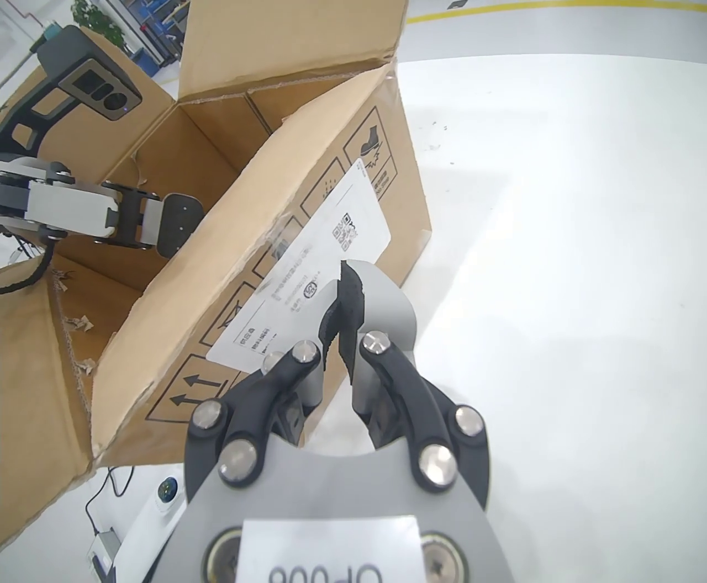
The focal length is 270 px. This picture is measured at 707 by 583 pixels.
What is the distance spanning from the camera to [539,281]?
0.668ft

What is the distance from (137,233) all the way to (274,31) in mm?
194

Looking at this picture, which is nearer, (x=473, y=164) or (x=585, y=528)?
(x=585, y=528)

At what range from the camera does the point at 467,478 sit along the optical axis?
0.183 feet

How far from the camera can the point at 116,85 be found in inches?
7.09

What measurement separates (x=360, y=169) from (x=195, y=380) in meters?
0.14

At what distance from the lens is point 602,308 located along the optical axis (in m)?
0.18

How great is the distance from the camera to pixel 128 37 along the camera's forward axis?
4.01 metres

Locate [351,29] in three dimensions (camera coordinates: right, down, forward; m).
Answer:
(0.006, -0.149, 0.147)

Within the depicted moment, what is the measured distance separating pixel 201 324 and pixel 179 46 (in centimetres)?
559.1

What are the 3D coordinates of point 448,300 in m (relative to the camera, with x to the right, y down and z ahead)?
(0.092, 0.017, 0.229)

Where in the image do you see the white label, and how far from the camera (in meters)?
[315, 265], 0.149 meters

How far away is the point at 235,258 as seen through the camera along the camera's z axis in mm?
119

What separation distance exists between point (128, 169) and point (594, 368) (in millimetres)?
486

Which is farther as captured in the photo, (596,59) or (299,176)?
(596,59)

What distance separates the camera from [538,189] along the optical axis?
236mm

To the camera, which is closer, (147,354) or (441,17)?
(147,354)

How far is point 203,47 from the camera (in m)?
0.26
